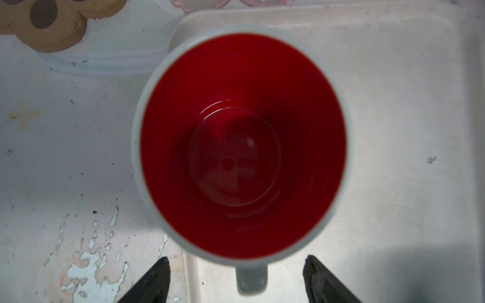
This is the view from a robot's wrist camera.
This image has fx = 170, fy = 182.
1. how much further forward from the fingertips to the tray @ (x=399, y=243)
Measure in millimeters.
43 millimeters
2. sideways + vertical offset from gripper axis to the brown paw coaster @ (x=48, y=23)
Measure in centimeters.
14.5 centimeters to the left; 12.0 centimeters up
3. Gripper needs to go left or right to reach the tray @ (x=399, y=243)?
right
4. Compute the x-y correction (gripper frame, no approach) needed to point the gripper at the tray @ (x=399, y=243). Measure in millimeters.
148 millimeters to the right; 39 millimeters down
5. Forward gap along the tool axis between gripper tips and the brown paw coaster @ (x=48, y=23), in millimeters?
106 millimeters
